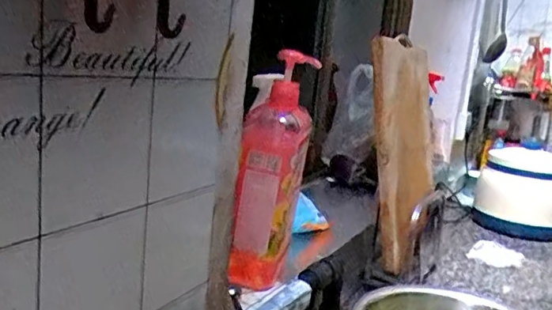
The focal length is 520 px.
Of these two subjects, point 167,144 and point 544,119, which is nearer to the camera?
point 167,144

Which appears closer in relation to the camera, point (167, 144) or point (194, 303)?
point (167, 144)

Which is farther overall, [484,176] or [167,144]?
[484,176]

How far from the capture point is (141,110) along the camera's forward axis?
342 millimetres

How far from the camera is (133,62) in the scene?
0.326 meters

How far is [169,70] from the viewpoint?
365mm

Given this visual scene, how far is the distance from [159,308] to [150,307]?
0.039ft

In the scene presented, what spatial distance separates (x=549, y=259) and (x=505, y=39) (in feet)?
3.160

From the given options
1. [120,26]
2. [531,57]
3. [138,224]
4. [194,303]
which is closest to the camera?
[120,26]

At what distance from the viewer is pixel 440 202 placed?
1050 mm

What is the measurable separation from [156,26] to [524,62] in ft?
6.036

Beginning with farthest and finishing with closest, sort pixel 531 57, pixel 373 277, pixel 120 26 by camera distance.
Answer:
pixel 531 57 → pixel 373 277 → pixel 120 26

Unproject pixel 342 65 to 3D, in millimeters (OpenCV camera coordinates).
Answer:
(196, -263, 1511)

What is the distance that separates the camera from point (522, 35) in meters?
1.878

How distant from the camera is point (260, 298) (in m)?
0.598

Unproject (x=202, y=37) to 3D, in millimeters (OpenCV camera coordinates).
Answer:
(-55, -88, 386)

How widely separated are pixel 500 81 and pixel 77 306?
6.056 feet

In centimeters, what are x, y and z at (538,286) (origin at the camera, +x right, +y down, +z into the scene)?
(51.8, 26.0, 102.1)

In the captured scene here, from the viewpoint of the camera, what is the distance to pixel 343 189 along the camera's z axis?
1142 mm

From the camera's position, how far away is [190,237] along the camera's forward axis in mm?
428

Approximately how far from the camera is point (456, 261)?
1118 millimetres

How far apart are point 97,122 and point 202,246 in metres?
0.169

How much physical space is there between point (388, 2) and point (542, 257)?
80.3cm
